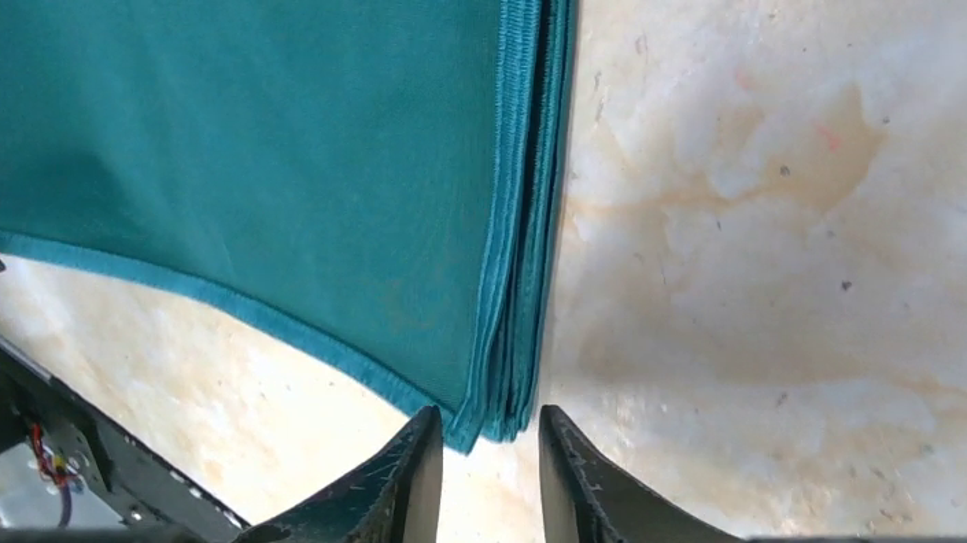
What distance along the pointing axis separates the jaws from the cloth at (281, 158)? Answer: 0.067 m or so.
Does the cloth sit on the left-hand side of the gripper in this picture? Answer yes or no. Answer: Yes
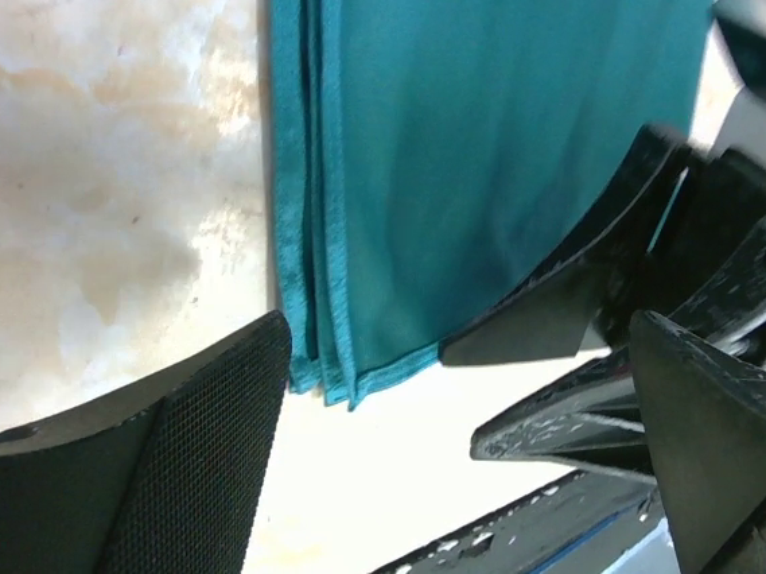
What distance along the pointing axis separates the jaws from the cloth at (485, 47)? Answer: 0.110 m or so.
